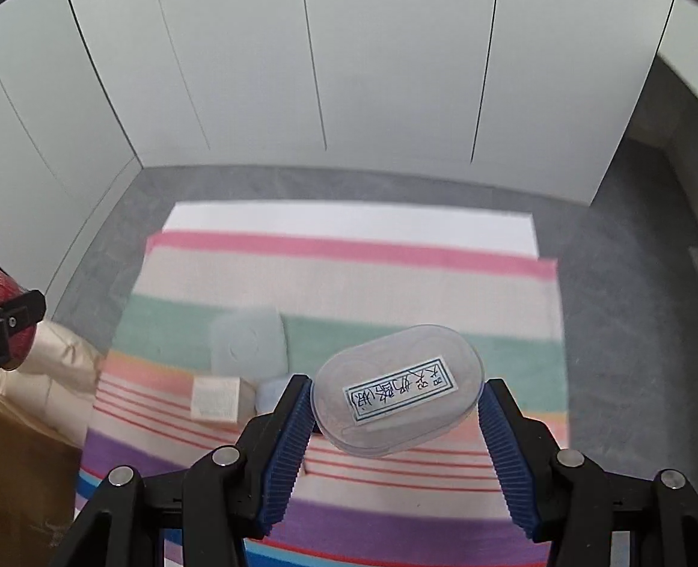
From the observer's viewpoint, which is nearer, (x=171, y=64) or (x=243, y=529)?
(x=243, y=529)

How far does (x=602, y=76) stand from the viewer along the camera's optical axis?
684 mm

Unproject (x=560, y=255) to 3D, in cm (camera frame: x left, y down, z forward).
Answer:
(-61.3, -8.6, 95.6)

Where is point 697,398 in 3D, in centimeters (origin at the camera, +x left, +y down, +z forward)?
(-95.9, 32.2, 65.0)

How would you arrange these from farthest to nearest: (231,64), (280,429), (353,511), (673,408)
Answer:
(231,64) > (673,408) > (353,511) > (280,429)

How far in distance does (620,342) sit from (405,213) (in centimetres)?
75.2

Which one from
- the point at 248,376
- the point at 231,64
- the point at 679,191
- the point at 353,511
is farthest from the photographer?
the point at 679,191

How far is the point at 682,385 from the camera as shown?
0.683 m

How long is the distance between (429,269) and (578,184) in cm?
91.0

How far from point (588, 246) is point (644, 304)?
0.833 ft

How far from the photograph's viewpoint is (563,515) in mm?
54

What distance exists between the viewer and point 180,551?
28.4cm

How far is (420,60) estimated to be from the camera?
2.733ft

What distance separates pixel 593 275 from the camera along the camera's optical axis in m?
0.907

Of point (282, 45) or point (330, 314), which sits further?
point (282, 45)

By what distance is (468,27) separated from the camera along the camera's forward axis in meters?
0.714

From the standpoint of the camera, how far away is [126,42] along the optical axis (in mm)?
897

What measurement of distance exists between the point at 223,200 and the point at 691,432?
1629 mm

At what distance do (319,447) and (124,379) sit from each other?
0.867ft

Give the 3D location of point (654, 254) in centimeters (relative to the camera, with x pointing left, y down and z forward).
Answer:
(-99.6, -10.4, 91.6)

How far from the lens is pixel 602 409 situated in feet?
2.320

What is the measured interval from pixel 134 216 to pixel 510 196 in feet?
4.493

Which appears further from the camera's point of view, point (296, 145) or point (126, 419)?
point (296, 145)
